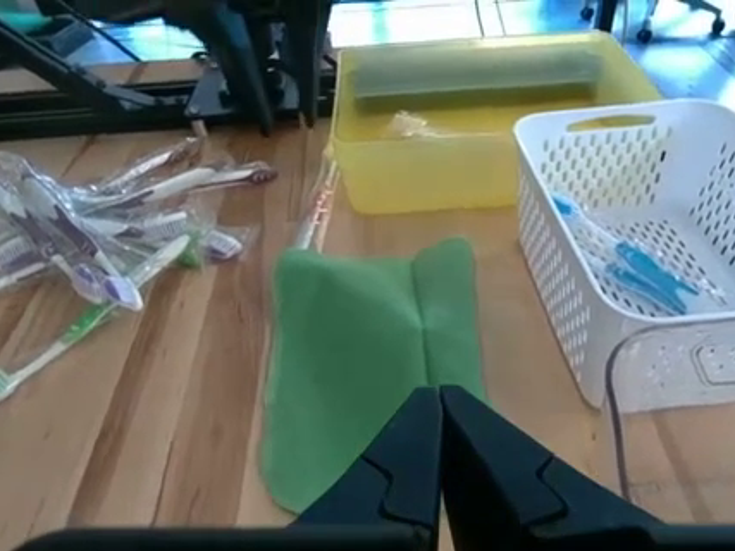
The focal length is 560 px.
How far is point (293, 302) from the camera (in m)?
0.371
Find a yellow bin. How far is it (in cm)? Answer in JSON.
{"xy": [472, 85], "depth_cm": 53.6}
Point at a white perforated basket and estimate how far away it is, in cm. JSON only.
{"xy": [679, 178], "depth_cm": 38.3}
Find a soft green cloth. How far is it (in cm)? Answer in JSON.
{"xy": [376, 315], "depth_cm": 34.7}
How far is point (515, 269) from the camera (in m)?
0.389
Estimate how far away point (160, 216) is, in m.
0.423
